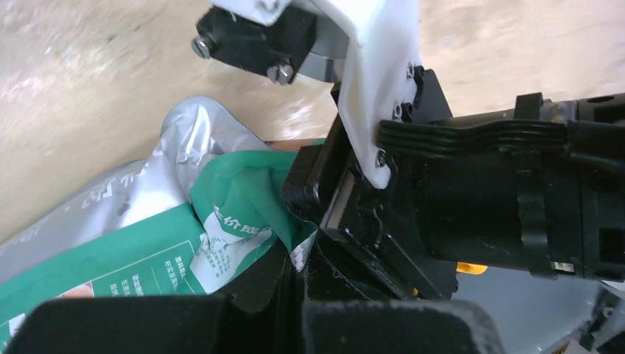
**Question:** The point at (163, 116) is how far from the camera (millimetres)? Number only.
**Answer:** 269

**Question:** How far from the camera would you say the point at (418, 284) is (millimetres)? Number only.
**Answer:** 125

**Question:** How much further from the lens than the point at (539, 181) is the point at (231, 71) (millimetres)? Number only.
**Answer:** 188

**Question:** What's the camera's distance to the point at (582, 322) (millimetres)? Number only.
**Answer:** 794

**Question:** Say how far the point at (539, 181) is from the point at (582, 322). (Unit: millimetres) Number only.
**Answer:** 1002

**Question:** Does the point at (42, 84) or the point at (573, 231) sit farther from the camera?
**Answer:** point at (42, 84)

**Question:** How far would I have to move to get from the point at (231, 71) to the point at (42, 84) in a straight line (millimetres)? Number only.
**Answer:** 137

